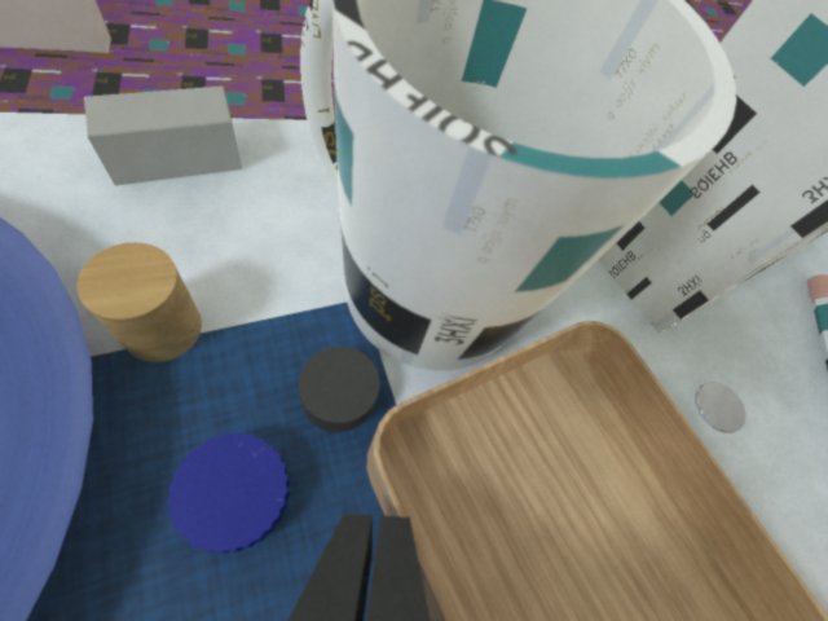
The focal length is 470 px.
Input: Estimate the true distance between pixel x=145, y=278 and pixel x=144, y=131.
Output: about 0.07 m
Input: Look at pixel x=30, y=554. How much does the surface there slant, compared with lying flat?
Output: about 25 degrees
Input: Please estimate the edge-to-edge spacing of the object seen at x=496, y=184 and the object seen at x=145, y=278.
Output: about 0.05 m
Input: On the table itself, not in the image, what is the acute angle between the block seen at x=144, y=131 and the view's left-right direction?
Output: about 19 degrees
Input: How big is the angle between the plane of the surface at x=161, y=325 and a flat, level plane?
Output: about 90 degrees
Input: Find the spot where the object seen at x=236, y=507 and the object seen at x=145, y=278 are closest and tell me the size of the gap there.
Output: about 0.04 m
